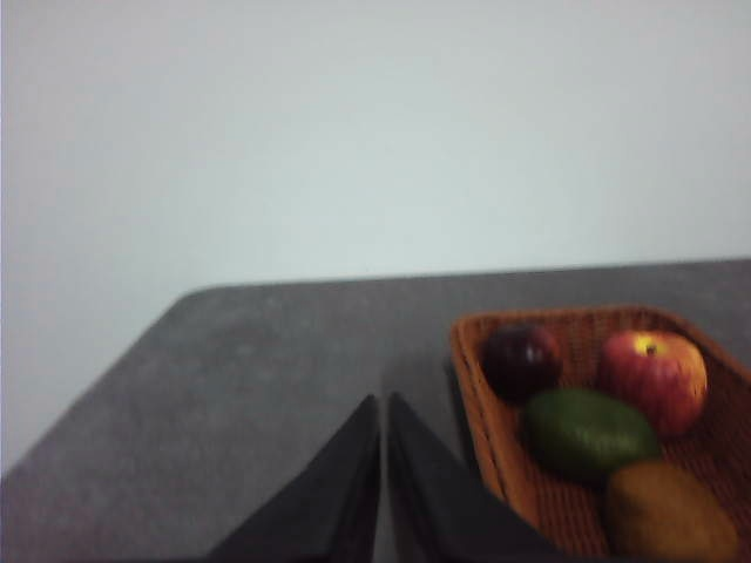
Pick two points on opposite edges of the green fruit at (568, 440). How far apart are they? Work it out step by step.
Physical size ≈ 7.1 cm
Opposite edges: (534, 459), (632, 407)
Size in pixels = √((632 - 534)² + (459 - 407)²) = 111 px
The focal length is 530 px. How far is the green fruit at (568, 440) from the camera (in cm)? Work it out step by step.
Depth = focal length · physical size / size in pixels = 530 · 7.1 / 111 = 33.9 cm
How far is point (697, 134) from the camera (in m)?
0.713
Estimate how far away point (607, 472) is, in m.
0.315
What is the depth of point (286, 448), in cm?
40.9
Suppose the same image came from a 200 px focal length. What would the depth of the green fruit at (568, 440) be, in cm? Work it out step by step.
Depth = focal length · physical size / size in pixels = 200 · 7.1 / 111 = 12.8 cm
